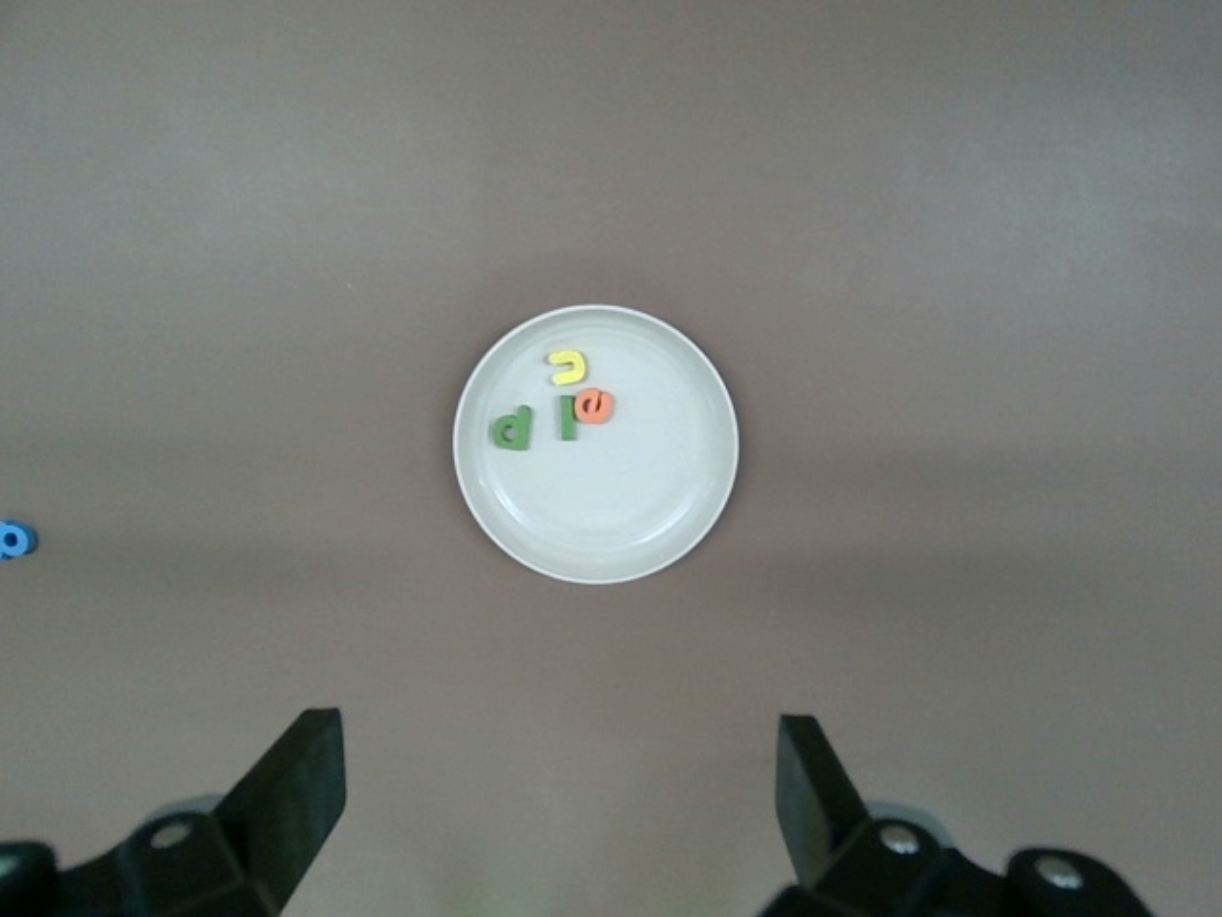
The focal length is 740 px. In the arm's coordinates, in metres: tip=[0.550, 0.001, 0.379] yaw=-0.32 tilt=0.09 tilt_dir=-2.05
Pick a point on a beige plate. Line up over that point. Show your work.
Beige plate: at (632, 518)
Where the gripper would land: (602, 439)
Offset right in the picture ~ 0.022 m
Offset up in the picture ~ -0.059 m
Picture right, in the arm's axes = (cos(yaw), sin(yaw)) = (cos(-0.32), sin(-0.32)) = (0.949, -0.315)
Picture up, in the arm's axes = (-sin(yaw), cos(yaw)) = (0.315, 0.949)
Move = offset right * picture right + offset up * picture up = 0.022 * (0.949, -0.315) + (-0.059) * (0.315, 0.949) = (0.002, -0.063) m
Target = tip + move = (0.550, 0.001) + (0.002, -0.063) = (0.552, -0.062) m
Distance to move = sqrt(0.002**2 + (-0.063)**2) = 0.063 m
Lined up to begin with (within 0.02 m)? 0.063 >= 0.02, so no
